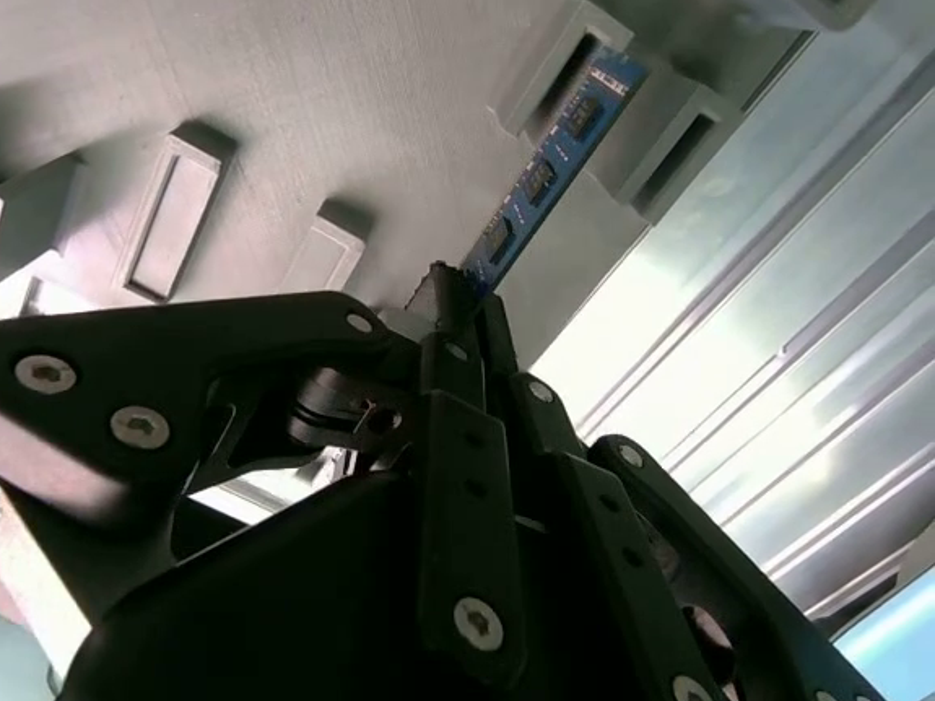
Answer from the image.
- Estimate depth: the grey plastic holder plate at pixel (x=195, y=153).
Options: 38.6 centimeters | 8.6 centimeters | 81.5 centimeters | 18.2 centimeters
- 18.2 centimeters
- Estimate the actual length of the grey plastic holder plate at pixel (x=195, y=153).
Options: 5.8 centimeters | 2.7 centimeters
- 5.8 centimeters
